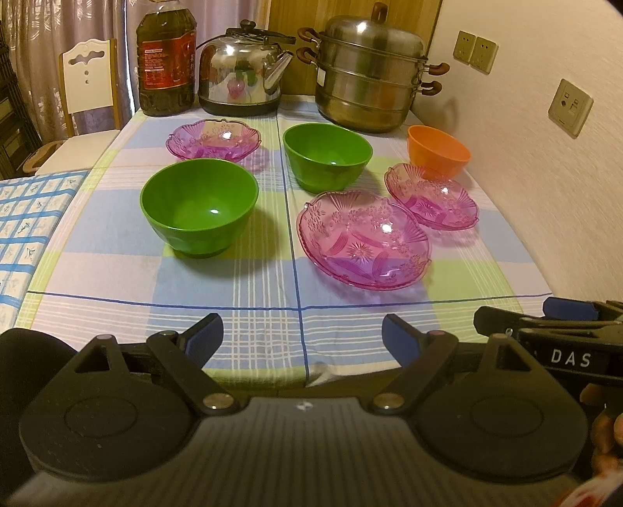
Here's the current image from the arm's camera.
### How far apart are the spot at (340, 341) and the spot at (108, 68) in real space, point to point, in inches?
62.2 inches

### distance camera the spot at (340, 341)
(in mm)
308 millimetres

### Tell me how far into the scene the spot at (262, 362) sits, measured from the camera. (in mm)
281 millimetres

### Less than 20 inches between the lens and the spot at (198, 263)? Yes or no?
yes

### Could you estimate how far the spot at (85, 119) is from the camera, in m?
1.380 metres

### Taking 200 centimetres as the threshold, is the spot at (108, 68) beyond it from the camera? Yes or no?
no

